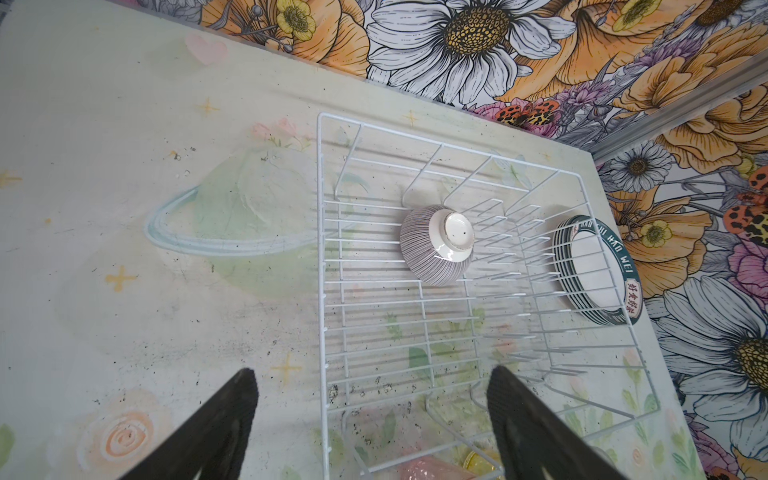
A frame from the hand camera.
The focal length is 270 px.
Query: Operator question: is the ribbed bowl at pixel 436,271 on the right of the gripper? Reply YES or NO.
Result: YES.
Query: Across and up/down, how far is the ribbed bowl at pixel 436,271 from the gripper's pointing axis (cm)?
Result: Right: 8.4 cm, down: 11.2 cm.
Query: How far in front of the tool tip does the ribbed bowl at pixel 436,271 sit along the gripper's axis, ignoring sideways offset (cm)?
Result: Approximately 22.9 cm.
